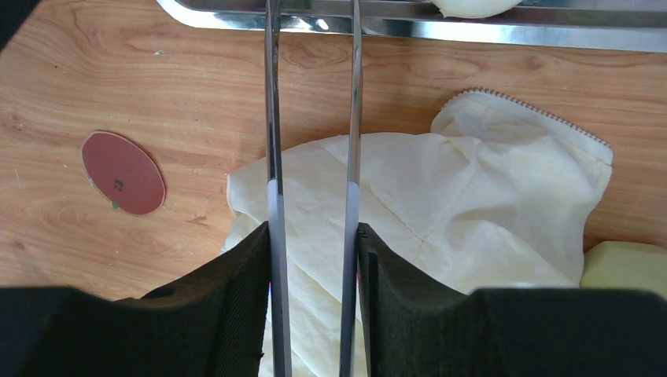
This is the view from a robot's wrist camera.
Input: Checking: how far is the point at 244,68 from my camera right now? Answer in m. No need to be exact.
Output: Around 0.25 m.
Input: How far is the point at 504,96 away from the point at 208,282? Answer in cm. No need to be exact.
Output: Straight line: 21 cm.
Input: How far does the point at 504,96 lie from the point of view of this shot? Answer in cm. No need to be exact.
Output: It's roughly 21 cm from the lens.
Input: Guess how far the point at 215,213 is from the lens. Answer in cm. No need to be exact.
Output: Roughly 31 cm from the viewpoint.
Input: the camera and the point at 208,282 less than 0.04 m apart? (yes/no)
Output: no
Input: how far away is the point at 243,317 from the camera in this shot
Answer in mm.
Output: Depth: 87 mm.
